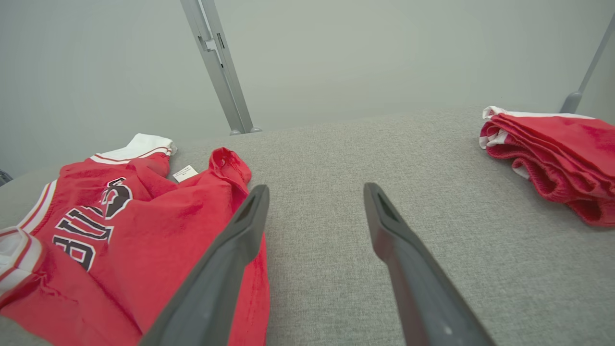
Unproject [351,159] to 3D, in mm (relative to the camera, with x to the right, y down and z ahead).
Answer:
(57, -16, 299)

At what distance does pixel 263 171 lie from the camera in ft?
0.998

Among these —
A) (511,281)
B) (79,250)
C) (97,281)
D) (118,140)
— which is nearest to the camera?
(511,281)

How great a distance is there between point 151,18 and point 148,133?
34.4 cm

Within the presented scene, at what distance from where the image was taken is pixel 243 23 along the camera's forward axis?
568 mm

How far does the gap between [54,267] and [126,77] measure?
0.633m

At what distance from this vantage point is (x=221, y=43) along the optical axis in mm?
598

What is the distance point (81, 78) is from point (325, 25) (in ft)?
2.313

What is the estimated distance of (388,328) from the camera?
15.5cm

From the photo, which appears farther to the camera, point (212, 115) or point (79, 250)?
point (212, 115)

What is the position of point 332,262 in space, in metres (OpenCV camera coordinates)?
(0.021, 0.073, 0.193)

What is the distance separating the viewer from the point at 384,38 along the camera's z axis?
580 millimetres

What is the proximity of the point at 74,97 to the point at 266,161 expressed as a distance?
30.41 inches

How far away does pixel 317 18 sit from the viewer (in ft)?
1.830

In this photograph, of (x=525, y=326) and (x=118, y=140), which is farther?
(x=118, y=140)

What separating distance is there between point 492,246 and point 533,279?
0.105ft

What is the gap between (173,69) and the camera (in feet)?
2.095

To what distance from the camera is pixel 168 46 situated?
1.976 feet

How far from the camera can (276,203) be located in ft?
0.831

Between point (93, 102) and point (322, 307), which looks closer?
point (322, 307)

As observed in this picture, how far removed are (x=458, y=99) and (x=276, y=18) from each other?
538 mm

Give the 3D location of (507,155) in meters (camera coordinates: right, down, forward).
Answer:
(0.211, -0.018, 0.243)

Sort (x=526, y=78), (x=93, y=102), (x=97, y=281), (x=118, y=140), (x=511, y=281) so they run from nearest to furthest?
(x=511, y=281) < (x=97, y=281) < (x=526, y=78) < (x=93, y=102) < (x=118, y=140)
